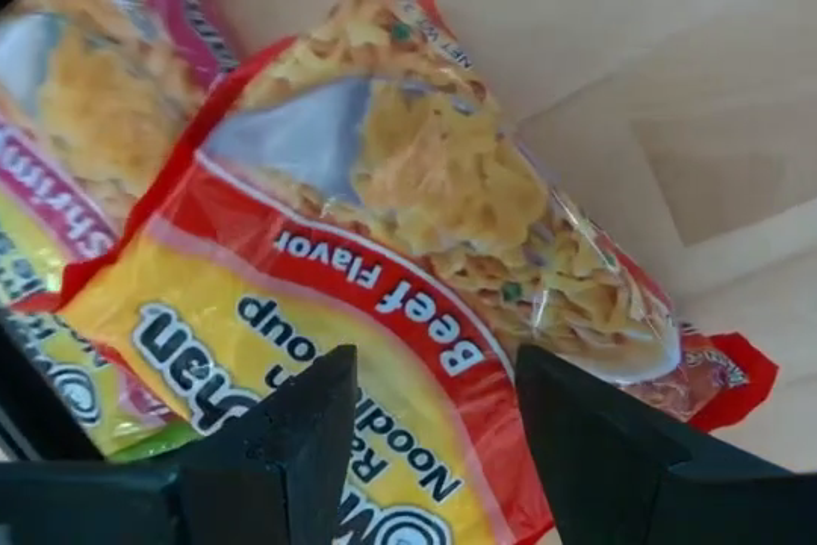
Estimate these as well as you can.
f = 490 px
**Question:** Would the pink Shrimp packet at (46, 152) sit on the right once the photo is rotated through 180 degrees?
**Answer:** Yes

**Question:** If the red Beef packet at (401, 288) and the pink Shrimp packet at (46, 152) were swept leftward together in the camera's view, which of the pink Shrimp packet at (46, 152) or the red Beef packet at (401, 288) would be at the back, liable to be bumped from behind?
**Answer:** The red Beef packet

**Question:** If you cropped rows off the top of the photo one at a time, which of the pink Shrimp packet at (46, 152) or the red Beef packet at (401, 288) would disappear first?
**Answer:** The pink Shrimp packet

